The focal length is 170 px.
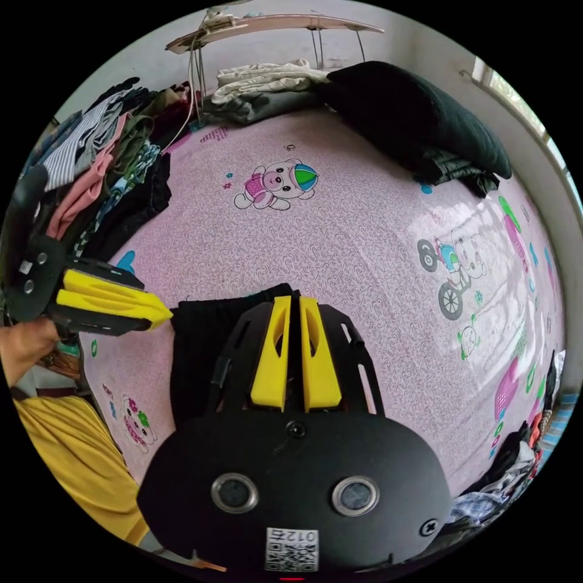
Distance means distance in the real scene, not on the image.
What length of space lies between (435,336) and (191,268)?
32.6cm

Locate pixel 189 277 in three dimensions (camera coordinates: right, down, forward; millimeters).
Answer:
(-137, -25, 200)

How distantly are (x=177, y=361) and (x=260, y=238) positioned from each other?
0.19 meters

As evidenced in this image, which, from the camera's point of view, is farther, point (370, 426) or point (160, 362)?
point (160, 362)

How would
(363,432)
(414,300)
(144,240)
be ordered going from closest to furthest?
(363,432), (414,300), (144,240)

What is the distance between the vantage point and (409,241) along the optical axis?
18.6 cm

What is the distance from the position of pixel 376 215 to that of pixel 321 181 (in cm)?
9.2

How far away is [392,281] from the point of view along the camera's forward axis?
17.9cm

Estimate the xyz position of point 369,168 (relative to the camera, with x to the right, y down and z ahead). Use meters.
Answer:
(0.124, -0.205, 0.212)

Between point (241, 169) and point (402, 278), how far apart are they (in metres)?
0.29

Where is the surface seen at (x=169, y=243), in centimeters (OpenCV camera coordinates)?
(-19.0, -8.1, 21.4)

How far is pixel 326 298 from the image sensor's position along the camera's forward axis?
0.18 m

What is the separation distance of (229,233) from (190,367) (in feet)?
0.58

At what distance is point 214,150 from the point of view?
9.83 inches

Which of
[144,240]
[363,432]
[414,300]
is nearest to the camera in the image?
[363,432]

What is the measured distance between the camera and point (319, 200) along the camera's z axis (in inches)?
8.06

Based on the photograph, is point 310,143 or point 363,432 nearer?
point 363,432

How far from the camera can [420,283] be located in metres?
0.18

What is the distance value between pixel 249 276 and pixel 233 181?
16.8 cm

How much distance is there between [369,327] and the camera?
0.17 m

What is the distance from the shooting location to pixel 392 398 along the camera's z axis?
0.506 feet

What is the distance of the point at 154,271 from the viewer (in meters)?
0.21

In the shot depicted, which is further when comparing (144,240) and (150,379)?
(144,240)
